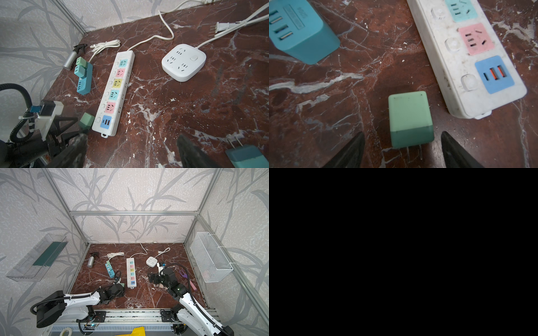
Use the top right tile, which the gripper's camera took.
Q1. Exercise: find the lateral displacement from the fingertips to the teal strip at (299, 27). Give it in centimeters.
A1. 10.6 centimeters to the left

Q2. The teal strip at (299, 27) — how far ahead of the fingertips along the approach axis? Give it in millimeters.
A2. 51 millimeters

